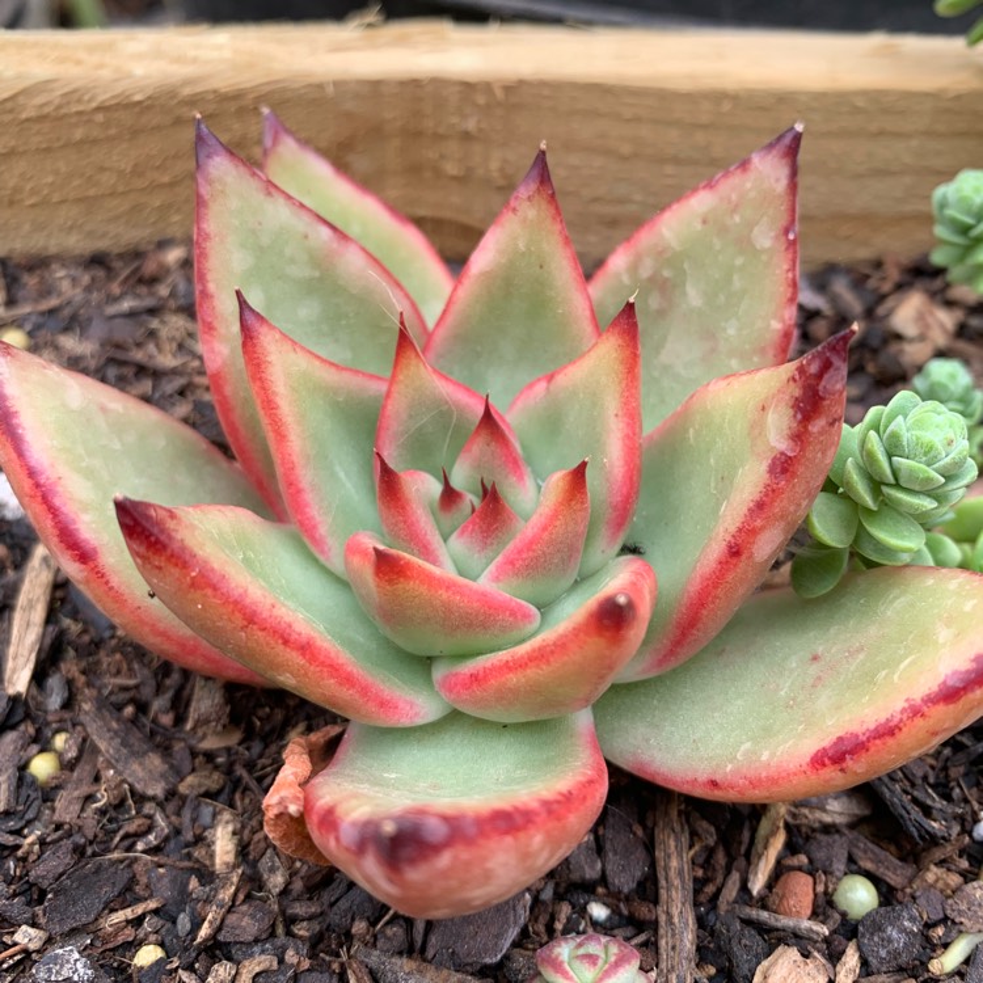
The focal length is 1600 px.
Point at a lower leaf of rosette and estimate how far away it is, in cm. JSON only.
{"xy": [277, 610], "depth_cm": 25.8}
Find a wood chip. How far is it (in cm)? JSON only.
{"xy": [123, 743], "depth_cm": 31.7}
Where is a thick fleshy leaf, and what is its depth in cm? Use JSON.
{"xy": [281, 291], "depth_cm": 30.6}
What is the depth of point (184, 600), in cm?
25.4
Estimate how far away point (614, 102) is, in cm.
38.4
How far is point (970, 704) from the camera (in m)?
0.251
